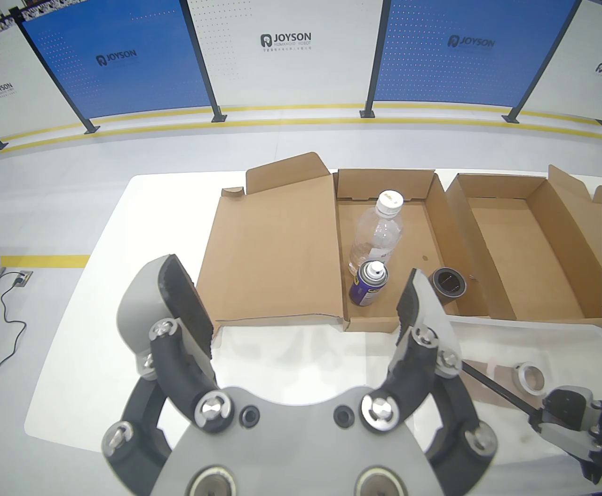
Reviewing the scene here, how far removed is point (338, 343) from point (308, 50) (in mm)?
2340

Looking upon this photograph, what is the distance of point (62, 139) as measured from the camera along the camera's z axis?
2.27 meters

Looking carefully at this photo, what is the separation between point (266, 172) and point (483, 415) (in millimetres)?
567

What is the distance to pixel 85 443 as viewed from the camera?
1.003 ft

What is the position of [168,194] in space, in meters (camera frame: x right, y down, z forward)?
(-0.324, -0.160, 0.558)

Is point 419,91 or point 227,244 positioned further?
point 419,91

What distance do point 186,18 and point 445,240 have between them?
2421mm

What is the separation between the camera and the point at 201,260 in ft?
1.50

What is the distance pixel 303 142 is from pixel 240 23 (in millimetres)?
999

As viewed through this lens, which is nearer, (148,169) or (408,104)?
(148,169)

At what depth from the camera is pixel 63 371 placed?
36.0 cm

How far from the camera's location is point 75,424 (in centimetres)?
31.9

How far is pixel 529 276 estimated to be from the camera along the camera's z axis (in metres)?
0.41

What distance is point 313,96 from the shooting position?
2.11m

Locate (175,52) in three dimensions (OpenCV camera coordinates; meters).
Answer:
(-1.027, -1.740, 1.773)

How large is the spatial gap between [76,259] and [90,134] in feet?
5.80

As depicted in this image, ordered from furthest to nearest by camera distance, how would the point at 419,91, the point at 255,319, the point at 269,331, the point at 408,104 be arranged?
the point at 408,104 → the point at 419,91 → the point at 269,331 → the point at 255,319

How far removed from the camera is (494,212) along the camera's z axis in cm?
48.4

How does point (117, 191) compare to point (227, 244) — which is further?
point (117, 191)

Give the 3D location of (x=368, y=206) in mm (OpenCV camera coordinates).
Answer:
(161, -116, 506)

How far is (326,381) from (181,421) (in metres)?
0.22

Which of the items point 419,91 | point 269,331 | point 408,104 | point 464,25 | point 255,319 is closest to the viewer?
point 255,319

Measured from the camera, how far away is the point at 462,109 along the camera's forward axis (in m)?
2.14
